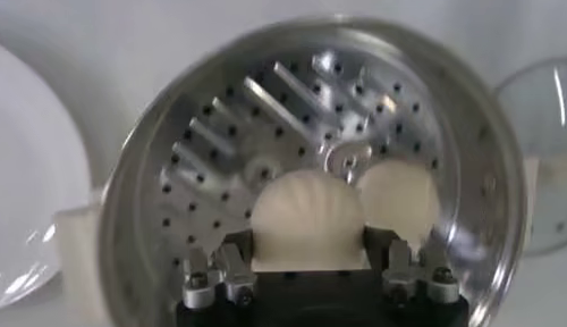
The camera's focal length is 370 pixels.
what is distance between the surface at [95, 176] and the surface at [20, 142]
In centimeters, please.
8.1
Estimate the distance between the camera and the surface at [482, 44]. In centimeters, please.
46.2
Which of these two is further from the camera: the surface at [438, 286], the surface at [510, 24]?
surface at [510, 24]
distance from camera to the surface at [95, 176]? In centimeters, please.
43.7
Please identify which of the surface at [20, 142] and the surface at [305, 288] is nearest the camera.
surface at [305, 288]
